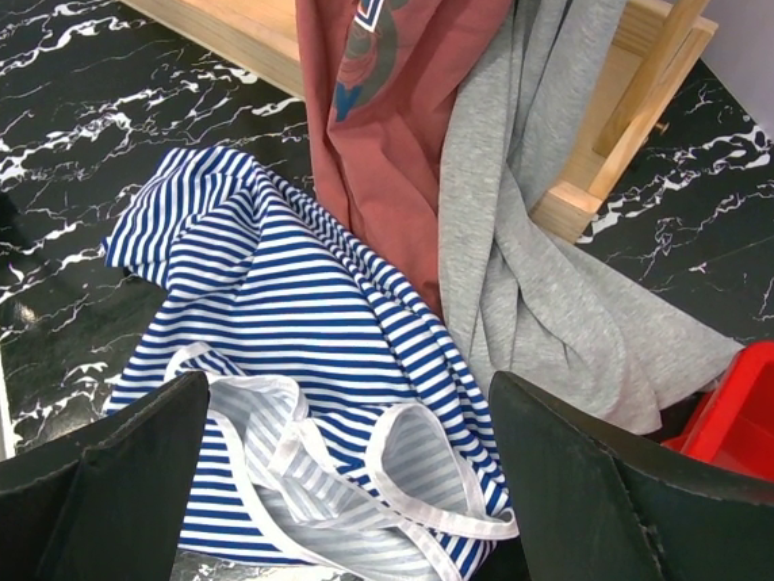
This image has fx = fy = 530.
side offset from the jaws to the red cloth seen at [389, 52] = Right by 2.5cm
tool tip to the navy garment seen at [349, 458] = 18.9cm
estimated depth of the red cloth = 32.7cm
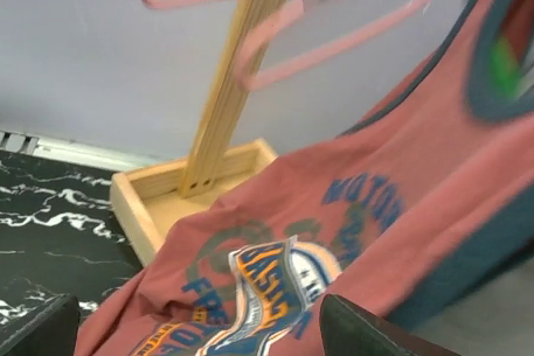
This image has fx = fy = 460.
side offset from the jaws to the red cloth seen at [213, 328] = Right by 1.1cm
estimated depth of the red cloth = 42.2cm
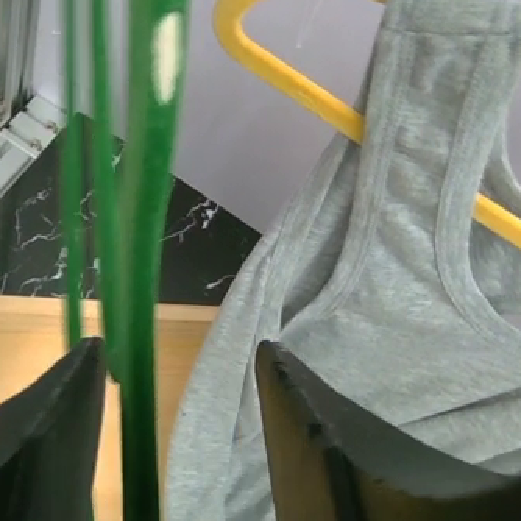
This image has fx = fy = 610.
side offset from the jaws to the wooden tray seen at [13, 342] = Left by 15.9cm
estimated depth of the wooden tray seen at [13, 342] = 53.6cm
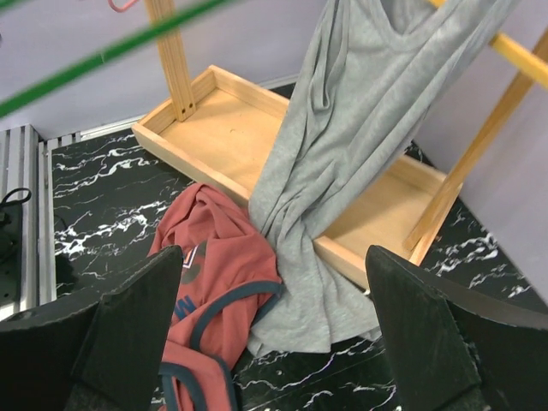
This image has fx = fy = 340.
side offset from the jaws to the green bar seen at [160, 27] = Left by 9.8cm
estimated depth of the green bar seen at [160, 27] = 28.7cm
